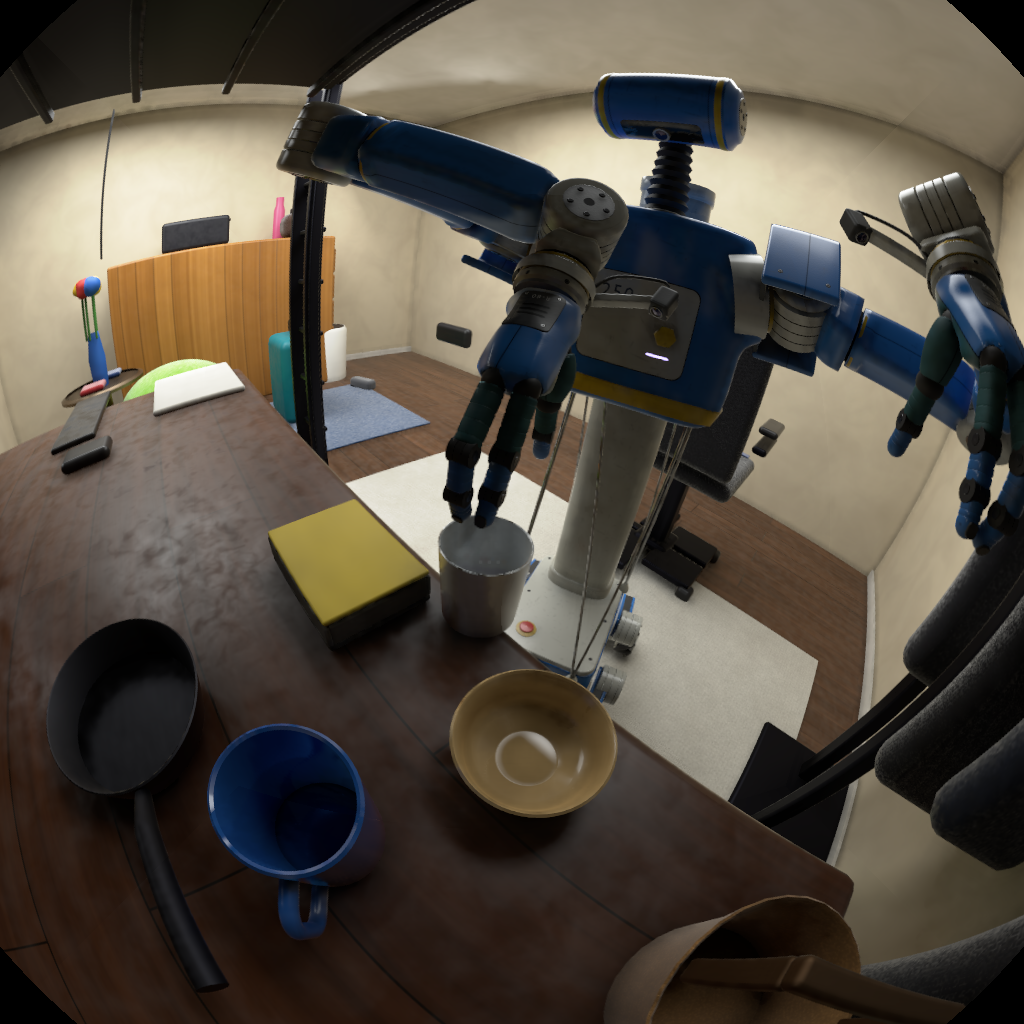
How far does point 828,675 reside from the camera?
1.23 meters

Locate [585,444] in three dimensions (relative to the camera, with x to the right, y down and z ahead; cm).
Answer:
(15.6, -14.3, 84.0)

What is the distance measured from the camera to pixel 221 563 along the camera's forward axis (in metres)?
0.39

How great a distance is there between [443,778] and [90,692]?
0.36 meters

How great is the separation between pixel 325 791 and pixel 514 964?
7.17 inches

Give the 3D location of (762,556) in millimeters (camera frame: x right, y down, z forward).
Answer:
(1350, 240, 1888)

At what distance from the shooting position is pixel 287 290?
8.241 ft

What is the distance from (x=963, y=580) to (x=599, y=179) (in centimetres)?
308.7

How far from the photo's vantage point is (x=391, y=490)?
190.9 cm

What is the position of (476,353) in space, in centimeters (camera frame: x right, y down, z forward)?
(-34.0, -152.0, 367.3)

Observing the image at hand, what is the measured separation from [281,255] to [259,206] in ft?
2.77

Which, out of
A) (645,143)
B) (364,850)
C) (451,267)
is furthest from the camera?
(451,267)

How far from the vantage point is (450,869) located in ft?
0.65

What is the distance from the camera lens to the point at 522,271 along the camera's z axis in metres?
0.26

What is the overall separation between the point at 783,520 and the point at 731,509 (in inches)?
15.71

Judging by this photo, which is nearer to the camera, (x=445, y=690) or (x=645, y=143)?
(x=445, y=690)

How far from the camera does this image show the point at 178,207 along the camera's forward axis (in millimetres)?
1811

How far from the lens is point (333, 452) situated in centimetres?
218.3

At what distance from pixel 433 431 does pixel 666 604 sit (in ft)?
5.86

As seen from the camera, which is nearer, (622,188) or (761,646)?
(761,646)

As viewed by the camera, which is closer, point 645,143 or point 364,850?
point 364,850

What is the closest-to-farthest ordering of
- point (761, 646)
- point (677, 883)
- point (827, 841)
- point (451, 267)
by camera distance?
point (677, 883) < point (827, 841) < point (761, 646) < point (451, 267)

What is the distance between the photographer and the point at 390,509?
1781 mm
